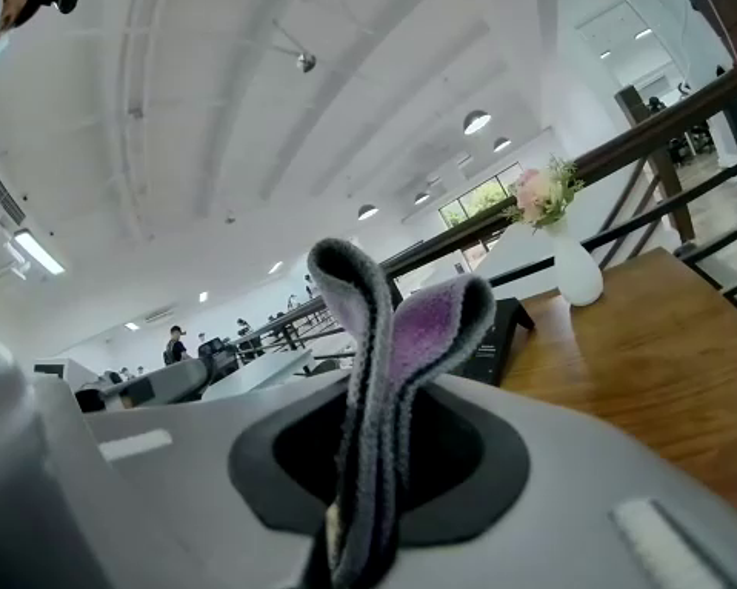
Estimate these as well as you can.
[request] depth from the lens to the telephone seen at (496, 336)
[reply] The telephone seen at (496, 336) sits about 47.1 cm away.
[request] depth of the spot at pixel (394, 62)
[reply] The spot at pixel (394, 62) sits about 263.4 cm away.
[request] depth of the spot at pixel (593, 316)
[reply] The spot at pixel (593, 316) sits about 37.7 cm away.
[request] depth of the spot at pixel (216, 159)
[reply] The spot at pixel (216, 159) sits about 322.4 cm away.
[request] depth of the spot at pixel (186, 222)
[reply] The spot at pixel (186, 222) sits about 447.4 cm away.
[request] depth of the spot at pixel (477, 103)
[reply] The spot at pixel (477, 103) sits about 376.2 cm away.
